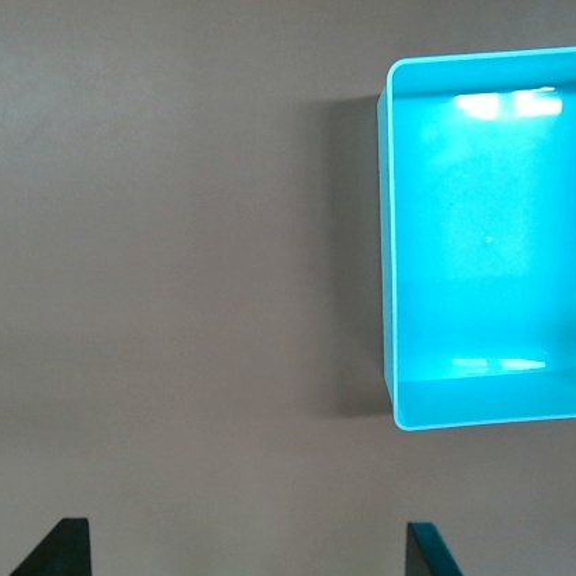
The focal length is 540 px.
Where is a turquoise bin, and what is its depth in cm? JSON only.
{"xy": [528, 160], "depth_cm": 54.2}
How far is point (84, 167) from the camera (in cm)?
53.6
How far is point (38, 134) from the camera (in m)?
0.53
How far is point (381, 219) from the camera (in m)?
0.55
